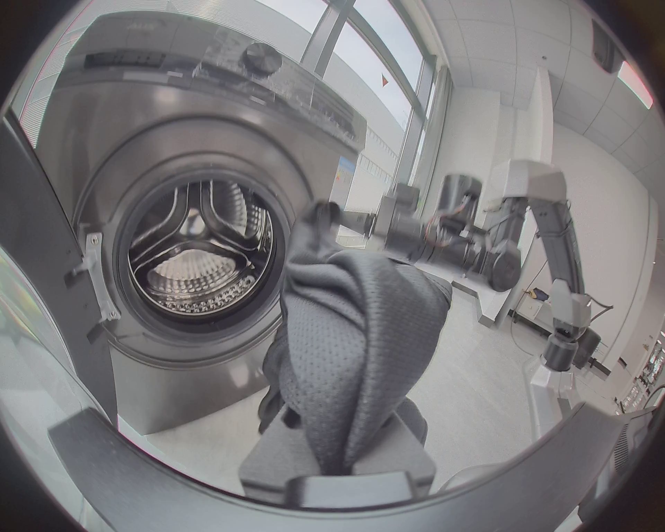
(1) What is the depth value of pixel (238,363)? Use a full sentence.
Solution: From the viewpoint of this photo, pixel (238,363) is 15.2 in away.
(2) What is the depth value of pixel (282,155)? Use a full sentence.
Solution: From the viewpoint of this photo, pixel (282,155) is 10.7 in away.
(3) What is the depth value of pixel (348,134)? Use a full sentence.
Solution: From the viewpoint of this photo, pixel (348,134) is 13.2 in away.
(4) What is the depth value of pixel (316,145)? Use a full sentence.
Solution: From the viewpoint of this photo, pixel (316,145) is 12.0 in away.
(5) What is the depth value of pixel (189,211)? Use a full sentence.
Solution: From the viewpoint of this photo, pixel (189,211) is 16.0 in away.
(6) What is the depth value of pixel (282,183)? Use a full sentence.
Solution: From the viewpoint of this photo, pixel (282,183) is 11.9 in away.
